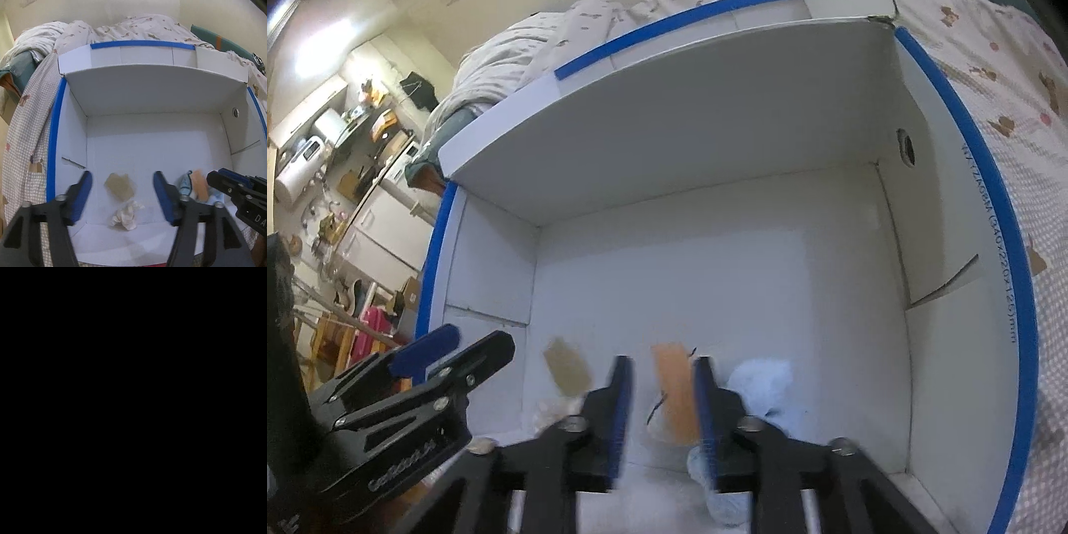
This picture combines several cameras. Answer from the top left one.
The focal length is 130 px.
Question: Which is farther out, the tan sponge at column 120, row 186 or the crumpled white cloth at column 126, row 215?
Answer: tan sponge

Question: For this image, determine the depth of the white cardboard box at column 165, row 98. Give it in centimeters. Leave out the unit.
Answer: 21.2

Question: Would a 8 centimetres slot accommodate the tan sponge at column 120, row 186 widthwise?
Answer: Yes

Question: How far is the patterned quilt at column 27, row 143 away from the crumpled white cloth at column 126, row 215? Give it in centimeters. Leave out the unit.
Answer: 28.5

Question: How far is the patterned quilt at column 27, row 143 from where the picture was taken? Give it in centimeters. Leave out the unit.
Answer: 25.9

